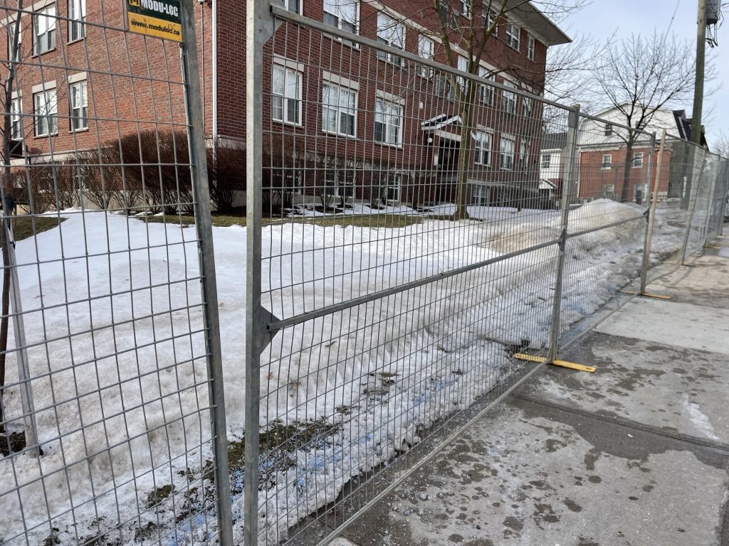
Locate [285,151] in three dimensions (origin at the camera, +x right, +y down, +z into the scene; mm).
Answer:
(-289, -448, 1864)

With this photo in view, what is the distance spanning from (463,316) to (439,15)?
1076 centimetres

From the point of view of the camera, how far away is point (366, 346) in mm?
4410

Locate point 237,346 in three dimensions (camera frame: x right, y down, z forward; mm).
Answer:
(-991, 575, 3959)

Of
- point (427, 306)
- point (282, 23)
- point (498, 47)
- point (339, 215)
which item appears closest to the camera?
point (282, 23)

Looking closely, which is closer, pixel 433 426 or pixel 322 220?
pixel 322 220

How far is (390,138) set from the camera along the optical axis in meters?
2.33

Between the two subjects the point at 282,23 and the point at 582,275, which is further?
the point at 582,275

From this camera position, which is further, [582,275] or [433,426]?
[582,275]

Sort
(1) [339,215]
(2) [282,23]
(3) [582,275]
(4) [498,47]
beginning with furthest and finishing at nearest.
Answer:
(4) [498,47] → (3) [582,275] → (1) [339,215] → (2) [282,23]

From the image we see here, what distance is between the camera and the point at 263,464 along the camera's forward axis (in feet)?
8.74

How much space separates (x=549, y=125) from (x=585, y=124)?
96 cm

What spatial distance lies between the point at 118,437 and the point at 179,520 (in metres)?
0.77

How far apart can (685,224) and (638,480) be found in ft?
27.0

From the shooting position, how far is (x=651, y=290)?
7.42 metres

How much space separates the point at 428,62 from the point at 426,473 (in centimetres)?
214

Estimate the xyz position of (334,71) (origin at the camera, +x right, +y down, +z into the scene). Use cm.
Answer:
(-12, -82, 206)

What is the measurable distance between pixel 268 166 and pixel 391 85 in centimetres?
79

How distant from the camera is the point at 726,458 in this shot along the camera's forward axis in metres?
3.00

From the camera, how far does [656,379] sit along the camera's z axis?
4.13 m

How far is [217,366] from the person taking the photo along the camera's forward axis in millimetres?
1814

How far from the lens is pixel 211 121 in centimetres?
1230

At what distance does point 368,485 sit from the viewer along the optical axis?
8.44 ft
